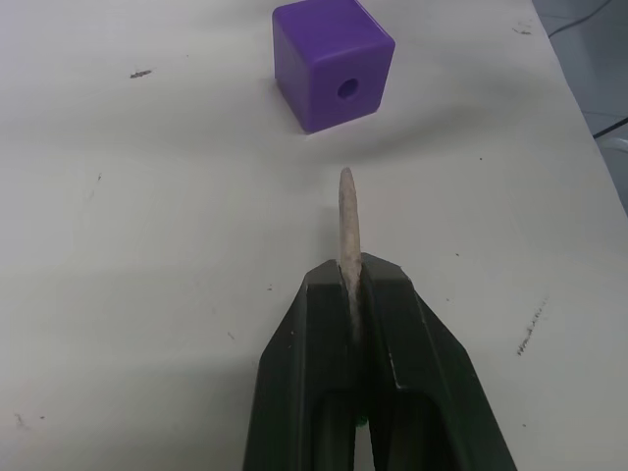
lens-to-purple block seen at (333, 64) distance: 11.1 centimetres.
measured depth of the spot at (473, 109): 13.7 centimetres.
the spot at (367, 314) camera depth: 7.4 centimetres.
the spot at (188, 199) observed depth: 11.3 centimetres.
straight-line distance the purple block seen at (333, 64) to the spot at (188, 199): 5.7 centimetres.
